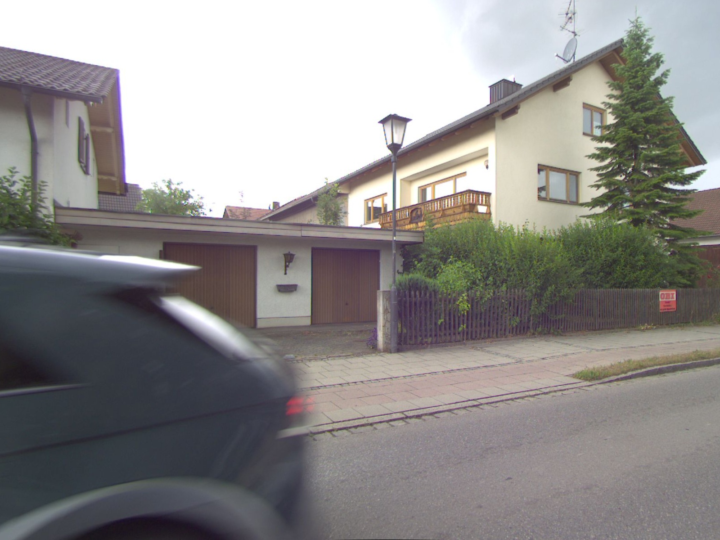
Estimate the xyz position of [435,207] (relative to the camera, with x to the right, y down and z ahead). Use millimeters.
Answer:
(2921, -2280, 16748)

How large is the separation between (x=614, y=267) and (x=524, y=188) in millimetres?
4809

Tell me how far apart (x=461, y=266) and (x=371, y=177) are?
14122 mm

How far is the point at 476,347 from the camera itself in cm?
840

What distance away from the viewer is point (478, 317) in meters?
9.14

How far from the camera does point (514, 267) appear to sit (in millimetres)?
10198

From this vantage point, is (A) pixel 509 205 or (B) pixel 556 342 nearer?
(B) pixel 556 342

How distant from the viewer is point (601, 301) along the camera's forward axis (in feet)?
36.1

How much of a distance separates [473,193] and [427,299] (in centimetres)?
763

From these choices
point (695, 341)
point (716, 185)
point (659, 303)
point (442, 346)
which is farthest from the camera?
point (716, 185)

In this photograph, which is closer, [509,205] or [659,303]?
[659,303]

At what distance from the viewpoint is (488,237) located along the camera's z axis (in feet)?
38.4

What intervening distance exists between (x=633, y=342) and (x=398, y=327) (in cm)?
491

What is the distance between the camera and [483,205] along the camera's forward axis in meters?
15.8

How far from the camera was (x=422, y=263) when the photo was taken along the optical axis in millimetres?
13127

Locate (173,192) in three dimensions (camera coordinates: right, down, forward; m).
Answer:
(-12.14, -4.85, 29.97)

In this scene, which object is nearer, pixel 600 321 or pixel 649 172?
pixel 600 321

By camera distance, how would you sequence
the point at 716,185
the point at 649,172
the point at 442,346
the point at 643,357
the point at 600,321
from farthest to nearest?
the point at 716,185 > the point at 649,172 > the point at 600,321 > the point at 442,346 > the point at 643,357

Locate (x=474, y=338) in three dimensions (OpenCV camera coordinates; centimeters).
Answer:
(242, 137, 913)

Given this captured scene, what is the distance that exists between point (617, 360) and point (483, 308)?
116 inches

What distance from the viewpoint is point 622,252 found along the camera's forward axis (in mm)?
12436

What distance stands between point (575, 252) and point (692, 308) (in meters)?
3.95

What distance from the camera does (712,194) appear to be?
3463 centimetres
